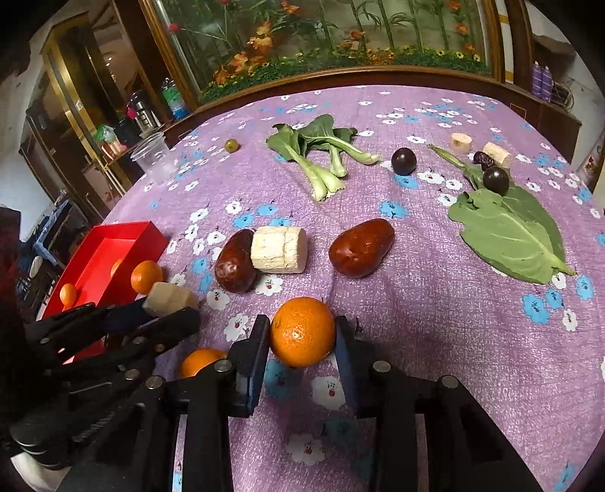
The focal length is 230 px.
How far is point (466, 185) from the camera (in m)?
0.170
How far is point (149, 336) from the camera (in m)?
0.105
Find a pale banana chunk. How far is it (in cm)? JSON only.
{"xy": [280, 250], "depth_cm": 13.8}
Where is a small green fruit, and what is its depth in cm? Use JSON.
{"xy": [231, 145], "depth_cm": 32.9}
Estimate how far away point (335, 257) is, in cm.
13.5
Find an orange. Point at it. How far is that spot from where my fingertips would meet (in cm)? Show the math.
Where the fingertips would meet: pixel (300, 325), depth: about 12.9 cm
Orange: pixel (303, 331), depth: about 10.1 cm
Forward = object depth - fingertip depth = 10.1 - 12.9 = -2.8 cm
Right of the fingertips: about 0.1 cm
Down from the fingertips: about -0.5 cm
Straight-line distance = sqrt(forward^2 + right^2 + down^2) = sqrt((-2.8)^2 + 0.1^2 + (-0.5)^2) = 2.8 cm
